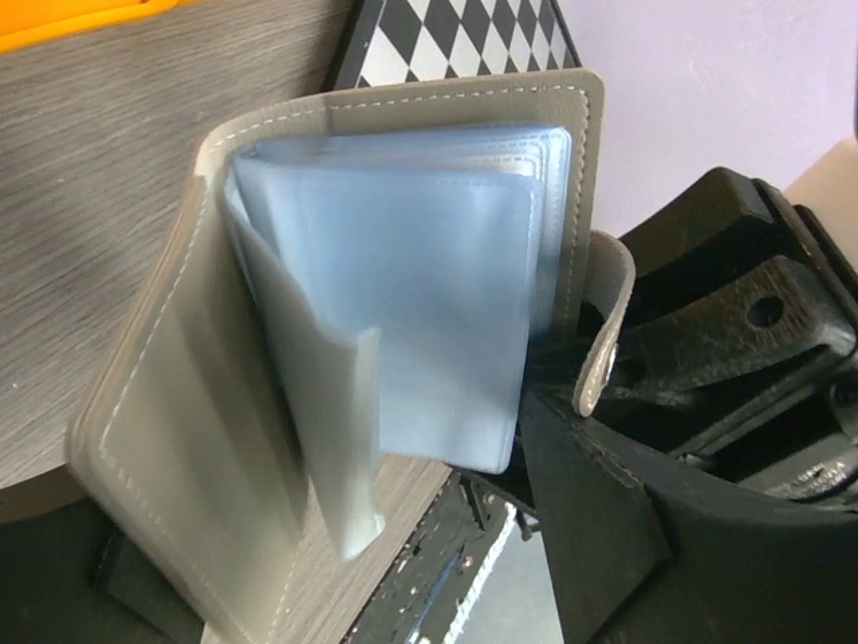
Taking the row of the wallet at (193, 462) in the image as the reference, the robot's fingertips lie above it.
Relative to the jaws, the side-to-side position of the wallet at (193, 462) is 3.2 centimeters left.
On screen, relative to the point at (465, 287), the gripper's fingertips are lower.
